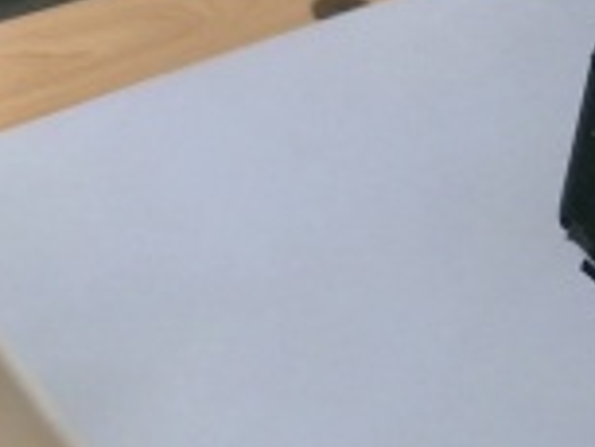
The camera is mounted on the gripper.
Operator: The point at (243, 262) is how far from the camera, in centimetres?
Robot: ~36.9 centimetres
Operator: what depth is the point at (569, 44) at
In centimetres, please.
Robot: ~55.1 centimetres
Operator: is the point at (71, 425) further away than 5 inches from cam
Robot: yep
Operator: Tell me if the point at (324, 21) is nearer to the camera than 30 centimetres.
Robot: nope
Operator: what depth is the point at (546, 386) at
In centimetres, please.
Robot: ~36.4 centimetres
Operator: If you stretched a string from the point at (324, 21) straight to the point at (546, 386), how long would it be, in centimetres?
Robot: ~25.3 centimetres
